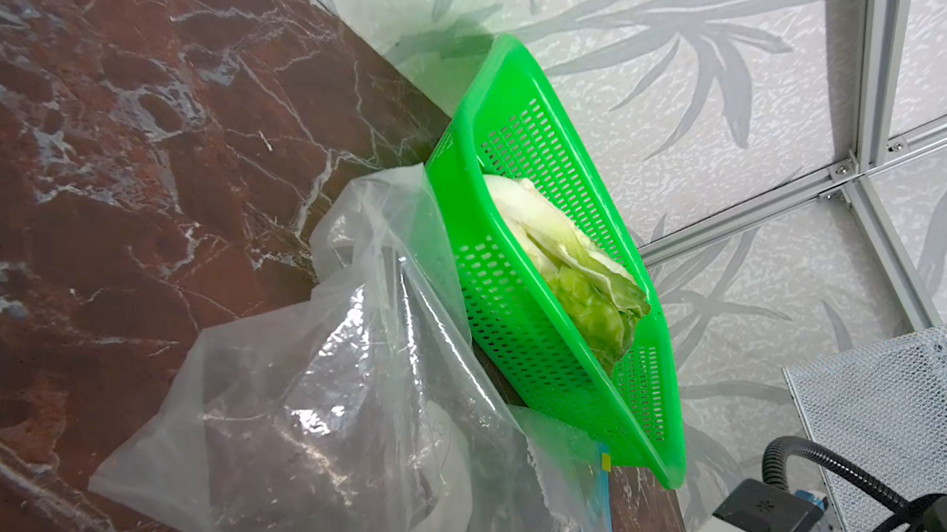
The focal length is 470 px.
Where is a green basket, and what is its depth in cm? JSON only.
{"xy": [508, 136], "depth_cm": 48.8}
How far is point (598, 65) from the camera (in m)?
0.52
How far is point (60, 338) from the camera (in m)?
0.18
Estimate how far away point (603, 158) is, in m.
0.66
